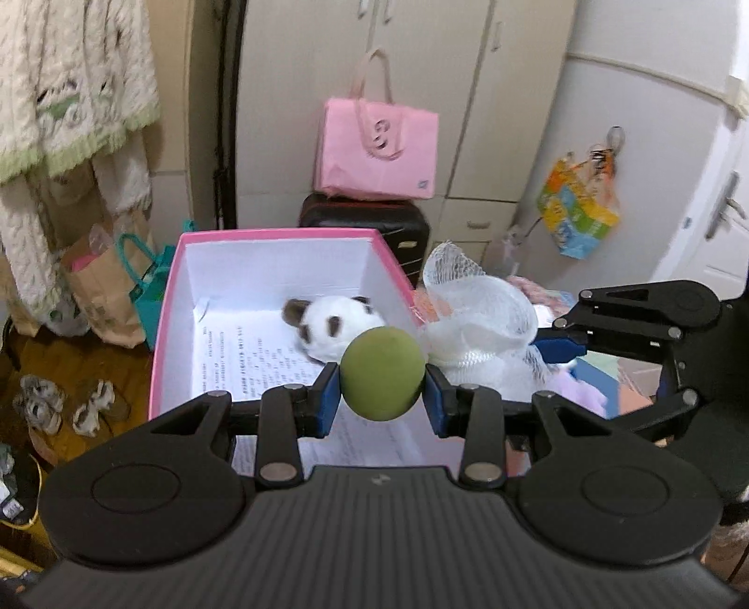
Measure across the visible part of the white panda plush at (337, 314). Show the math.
True span ≈ 7.1 cm
Edges: (301, 341), (363, 296)
Apparent span = sqrt((363 - 301)^2 + (341 - 296)^2) = 77 px
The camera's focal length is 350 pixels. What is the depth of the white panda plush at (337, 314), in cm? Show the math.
Distance from the camera = focal length * true span / apparent span = 350 * 7.1 / 77 = 32.3 cm
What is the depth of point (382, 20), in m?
0.725
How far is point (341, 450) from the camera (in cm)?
27.4
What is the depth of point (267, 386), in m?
0.311
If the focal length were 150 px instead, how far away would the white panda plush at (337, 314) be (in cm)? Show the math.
Distance from the camera = focal length * true span / apparent span = 150 * 7.1 / 77 = 13.8 cm
